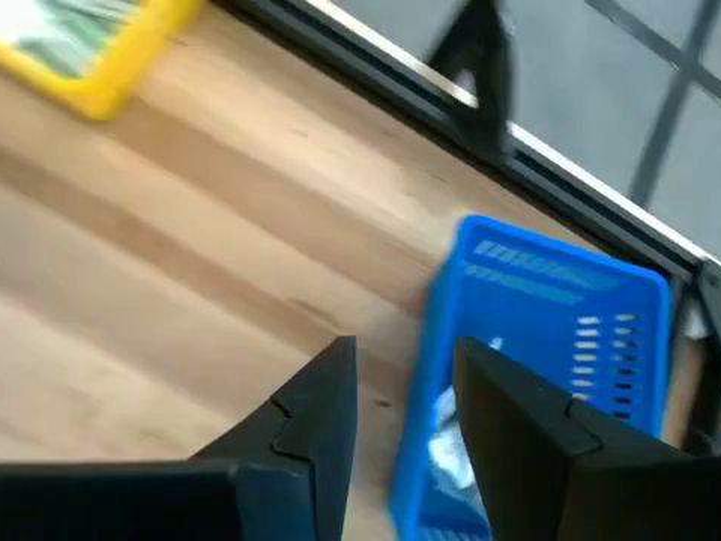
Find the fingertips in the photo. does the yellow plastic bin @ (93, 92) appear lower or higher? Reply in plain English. The yellow plastic bin @ (93, 92) is higher in the photo.
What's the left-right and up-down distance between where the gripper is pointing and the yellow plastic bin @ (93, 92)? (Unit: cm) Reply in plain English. Shift 12.7 cm to the left and 5.5 cm up.
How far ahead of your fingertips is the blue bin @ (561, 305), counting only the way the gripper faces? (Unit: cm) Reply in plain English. 15.3 cm from the fingertips.
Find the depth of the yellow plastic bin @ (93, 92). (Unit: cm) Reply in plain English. About 20.7 cm from the camera.
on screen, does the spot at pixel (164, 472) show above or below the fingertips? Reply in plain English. In the photo, the spot at pixel (164, 472) is below the fingertips.
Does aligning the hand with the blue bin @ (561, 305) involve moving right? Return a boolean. true
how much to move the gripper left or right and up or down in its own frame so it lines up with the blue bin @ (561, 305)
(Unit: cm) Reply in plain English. The alignment correction needed for the blue bin @ (561, 305) in gripper coordinates is 9.9 cm to the right and 5.9 cm down.
